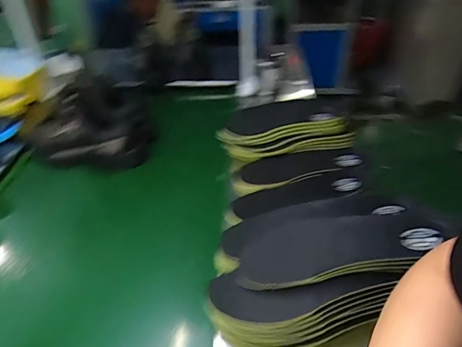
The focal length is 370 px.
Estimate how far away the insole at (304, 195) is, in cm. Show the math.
Edges: (231, 210), (360, 178)
Actual size ≈ 27.0 cm
Size in the image = √((360 − 231)² + (210 − 178)²) = 133 px
Depth = focal length × actual size ÷ size in the image = 370 × 27.0 ÷ 133 = 75.1 cm
